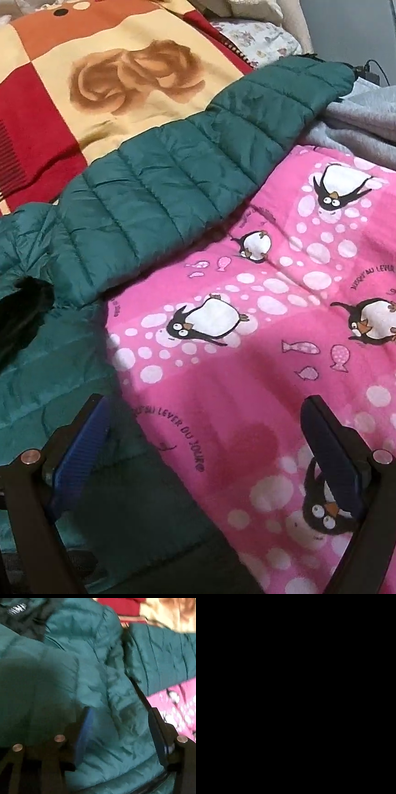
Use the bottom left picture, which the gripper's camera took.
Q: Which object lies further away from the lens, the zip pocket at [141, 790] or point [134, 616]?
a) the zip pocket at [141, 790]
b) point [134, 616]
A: b
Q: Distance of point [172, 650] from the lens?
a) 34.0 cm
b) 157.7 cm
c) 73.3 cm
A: a
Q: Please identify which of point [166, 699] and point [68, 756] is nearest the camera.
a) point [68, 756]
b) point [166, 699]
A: a
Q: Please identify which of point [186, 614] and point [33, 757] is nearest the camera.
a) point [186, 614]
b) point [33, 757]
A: b
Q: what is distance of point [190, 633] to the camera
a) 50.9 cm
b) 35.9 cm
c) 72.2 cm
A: b
